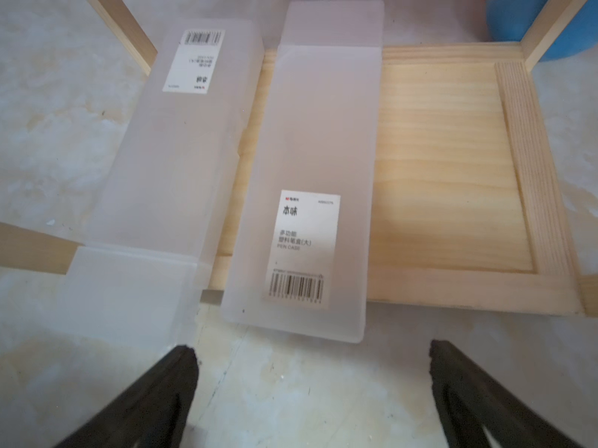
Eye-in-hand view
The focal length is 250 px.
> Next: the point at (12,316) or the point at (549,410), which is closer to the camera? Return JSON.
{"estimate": "point at (549,410)"}
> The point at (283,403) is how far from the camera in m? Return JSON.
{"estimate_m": 0.158}
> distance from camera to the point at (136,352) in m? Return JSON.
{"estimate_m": 0.180}
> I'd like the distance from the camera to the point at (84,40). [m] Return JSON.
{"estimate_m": 0.294}
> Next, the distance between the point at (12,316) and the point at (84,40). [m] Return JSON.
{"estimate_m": 0.278}
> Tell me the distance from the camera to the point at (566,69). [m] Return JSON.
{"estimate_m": 0.198}
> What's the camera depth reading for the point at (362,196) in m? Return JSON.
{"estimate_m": 0.141}
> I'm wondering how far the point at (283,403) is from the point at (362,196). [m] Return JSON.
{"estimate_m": 0.128}
